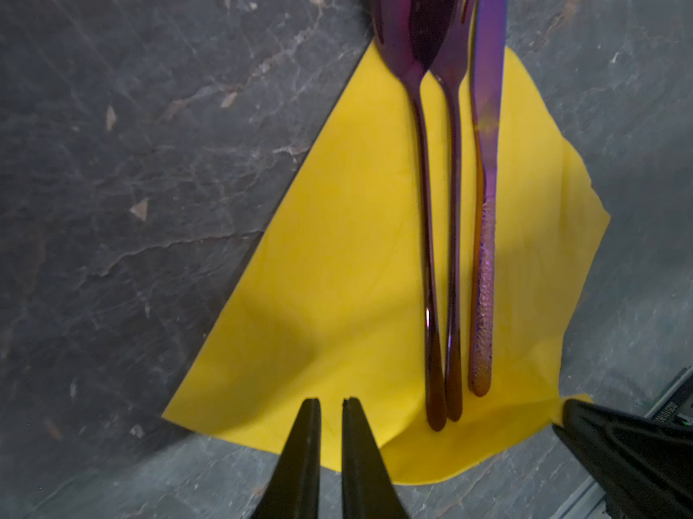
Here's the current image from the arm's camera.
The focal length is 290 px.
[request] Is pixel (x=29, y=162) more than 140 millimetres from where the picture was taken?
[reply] no
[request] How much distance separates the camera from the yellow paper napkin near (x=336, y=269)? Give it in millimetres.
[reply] 117 millimetres
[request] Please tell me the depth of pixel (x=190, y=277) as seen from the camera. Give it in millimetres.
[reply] 93 millimetres
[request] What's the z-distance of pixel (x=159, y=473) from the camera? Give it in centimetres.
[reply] 9.9 centimetres
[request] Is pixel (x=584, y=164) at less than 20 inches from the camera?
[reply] yes
